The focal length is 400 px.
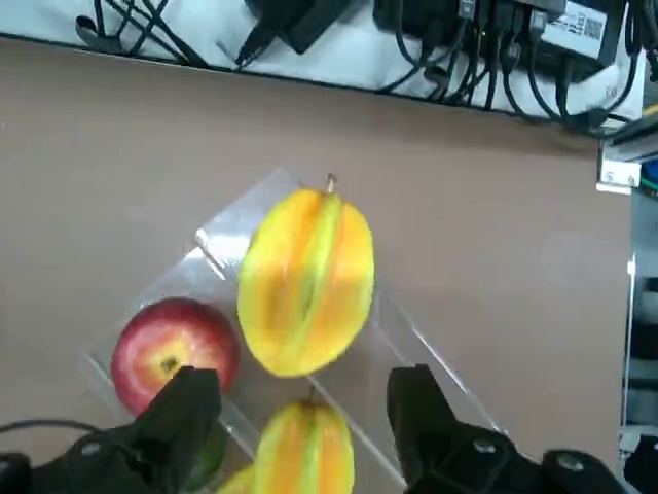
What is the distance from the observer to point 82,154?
0.380m

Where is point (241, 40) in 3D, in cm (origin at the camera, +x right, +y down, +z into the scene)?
(-9.5, -21.9, 41.0)

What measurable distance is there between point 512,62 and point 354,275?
13.77 inches

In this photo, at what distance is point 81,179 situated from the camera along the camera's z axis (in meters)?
0.379

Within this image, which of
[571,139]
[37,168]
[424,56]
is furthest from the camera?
[571,139]

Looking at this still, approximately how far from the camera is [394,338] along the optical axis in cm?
41.8

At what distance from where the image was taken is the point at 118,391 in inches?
9.24

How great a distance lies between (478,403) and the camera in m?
0.430

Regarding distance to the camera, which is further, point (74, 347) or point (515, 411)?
point (515, 411)

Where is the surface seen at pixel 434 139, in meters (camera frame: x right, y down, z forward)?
(0.111, -0.122, 0.432)

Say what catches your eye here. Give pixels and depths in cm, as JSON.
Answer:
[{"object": "red apple", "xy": [176, 353], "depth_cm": 23.8}, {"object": "black box", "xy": [584, 46], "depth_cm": 43.0}, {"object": "white label", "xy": [578, 27], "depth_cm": 42.7}]

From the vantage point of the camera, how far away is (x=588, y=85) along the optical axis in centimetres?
46.4

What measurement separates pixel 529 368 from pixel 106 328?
445mm

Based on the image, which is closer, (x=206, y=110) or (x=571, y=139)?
(x=206, y=110)

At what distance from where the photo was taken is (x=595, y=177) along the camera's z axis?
460mm

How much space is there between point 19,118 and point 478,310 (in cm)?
49.7

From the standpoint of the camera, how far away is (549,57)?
433 millimetres

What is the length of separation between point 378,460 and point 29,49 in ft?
1.744
